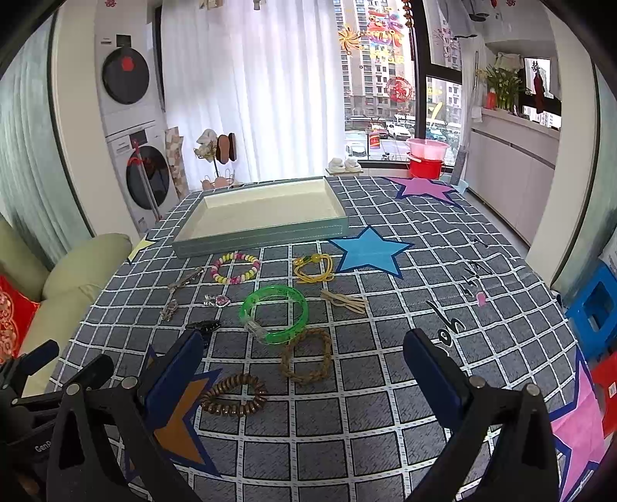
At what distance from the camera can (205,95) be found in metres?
1.55

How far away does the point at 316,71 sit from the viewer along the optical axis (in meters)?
1.39

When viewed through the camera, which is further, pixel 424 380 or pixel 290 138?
pixel 290 138

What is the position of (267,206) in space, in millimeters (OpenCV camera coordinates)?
(-72, -118, 481)

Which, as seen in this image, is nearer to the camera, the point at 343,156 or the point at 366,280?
the point at 366,280

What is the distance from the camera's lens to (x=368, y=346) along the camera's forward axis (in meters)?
0.22

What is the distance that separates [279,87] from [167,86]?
3.587 ft

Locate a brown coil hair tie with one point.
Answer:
(233, 394)

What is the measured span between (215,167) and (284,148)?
0.62 metres

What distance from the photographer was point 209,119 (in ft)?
5.56

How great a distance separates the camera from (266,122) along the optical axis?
169.2 centimetres

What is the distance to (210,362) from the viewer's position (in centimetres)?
21.4

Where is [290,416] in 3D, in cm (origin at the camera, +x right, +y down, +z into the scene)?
(-1.0, 12.7, 16.8)

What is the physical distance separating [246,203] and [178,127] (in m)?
1.95

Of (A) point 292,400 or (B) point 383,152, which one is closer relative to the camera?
(A) point 292,400

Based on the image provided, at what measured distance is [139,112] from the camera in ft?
3.83

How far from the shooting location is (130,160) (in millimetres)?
961

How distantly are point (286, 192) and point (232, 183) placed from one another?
1718mm

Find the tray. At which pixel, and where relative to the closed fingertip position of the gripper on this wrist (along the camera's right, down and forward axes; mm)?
(262, 232), offset (-60, -83, 221)
